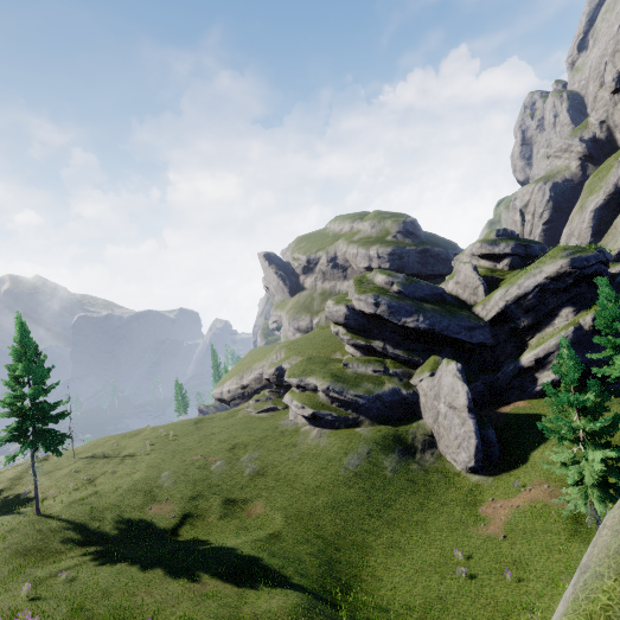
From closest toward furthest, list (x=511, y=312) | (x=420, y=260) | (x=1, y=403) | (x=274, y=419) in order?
(x=1, y=403) → (x=511, y=312) → (x=274, y=419) → (x=420, y=260)

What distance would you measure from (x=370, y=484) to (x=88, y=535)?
21.0 meters

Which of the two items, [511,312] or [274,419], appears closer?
[511,312]

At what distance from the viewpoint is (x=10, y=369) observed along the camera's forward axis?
28.9 metres

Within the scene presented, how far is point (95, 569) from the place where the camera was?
22098 millimetres

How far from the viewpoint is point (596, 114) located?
2671 inches

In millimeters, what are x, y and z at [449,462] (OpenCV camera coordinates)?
(12105, 13189, 33571)

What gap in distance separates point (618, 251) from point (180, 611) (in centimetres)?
4864

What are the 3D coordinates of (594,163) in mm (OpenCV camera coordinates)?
(51632, -26791, 68672)

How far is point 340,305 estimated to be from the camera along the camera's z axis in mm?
45284

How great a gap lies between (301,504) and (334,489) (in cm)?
300

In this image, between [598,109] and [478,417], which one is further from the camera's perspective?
[598,109]

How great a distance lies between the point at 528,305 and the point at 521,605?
25.1 m

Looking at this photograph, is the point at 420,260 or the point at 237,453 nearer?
the point at 237,453

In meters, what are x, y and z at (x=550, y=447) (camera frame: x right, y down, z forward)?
(18.32, 10.42, 29.58)

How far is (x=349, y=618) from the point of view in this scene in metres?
19.7

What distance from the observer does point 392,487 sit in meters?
31.0

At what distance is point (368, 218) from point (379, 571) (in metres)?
63.2

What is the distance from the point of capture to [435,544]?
988 inches

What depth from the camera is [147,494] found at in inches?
1262

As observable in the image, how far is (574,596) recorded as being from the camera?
3974mm

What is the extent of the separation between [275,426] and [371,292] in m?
18.5

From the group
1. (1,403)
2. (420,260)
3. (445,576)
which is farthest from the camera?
(420,260)
